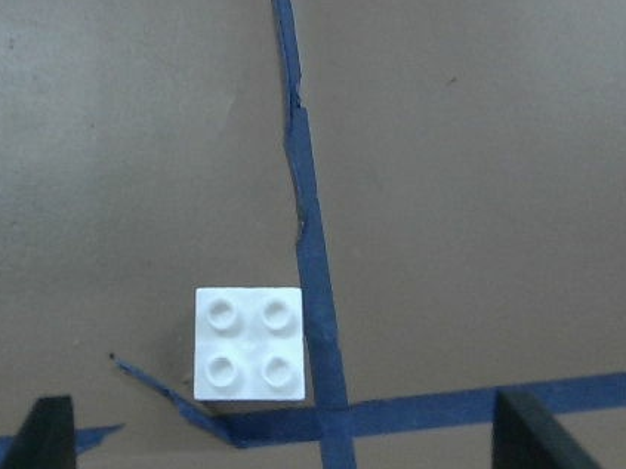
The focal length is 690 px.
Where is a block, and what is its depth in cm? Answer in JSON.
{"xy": [247, 336], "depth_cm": 20.0}
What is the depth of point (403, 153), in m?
0.24
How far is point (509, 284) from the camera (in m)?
0.23
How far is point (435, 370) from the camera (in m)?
0.22
